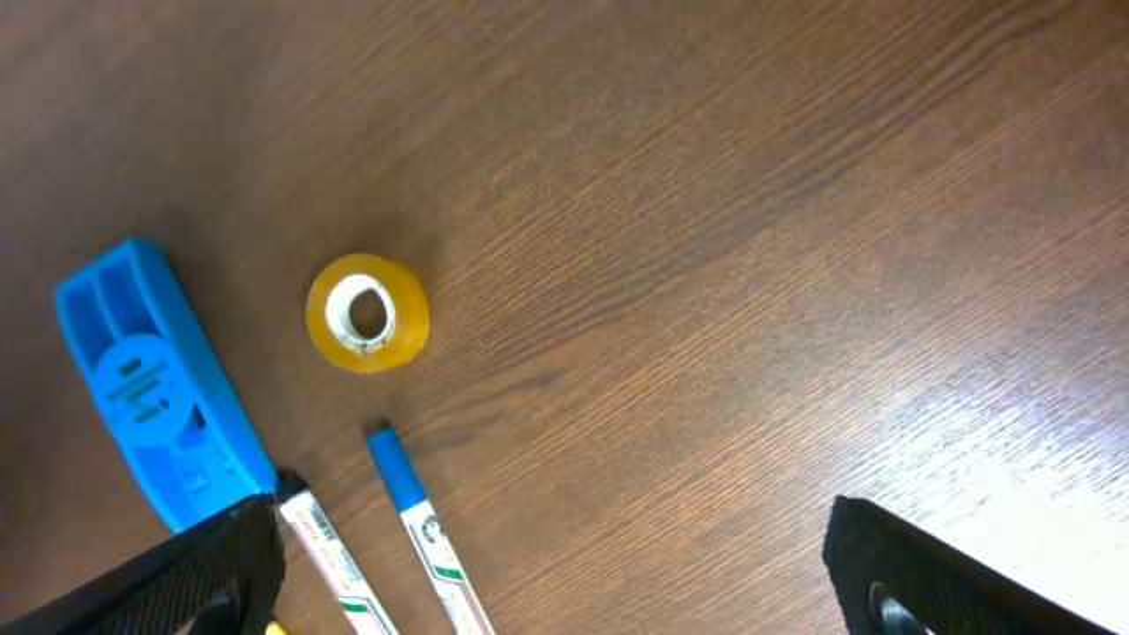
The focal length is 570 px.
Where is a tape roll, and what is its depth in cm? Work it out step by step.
Position in the image: (358, 274)
Opposite edges: (306, 313), (427, 313)
Span in the image = 427 - 306 = 121 px
Real span: about 5.7 cm
Distance from the camera = focal length * real span / span in the image = 570 * 5.7 / 121 = 26.9 cm
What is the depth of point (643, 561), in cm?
26.7
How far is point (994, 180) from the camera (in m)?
0.25
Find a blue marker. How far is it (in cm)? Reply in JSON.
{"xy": [401, 482], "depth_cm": 27.0}
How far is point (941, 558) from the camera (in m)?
0.07
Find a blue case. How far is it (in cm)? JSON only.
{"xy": [166, 399], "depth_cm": 27.0}
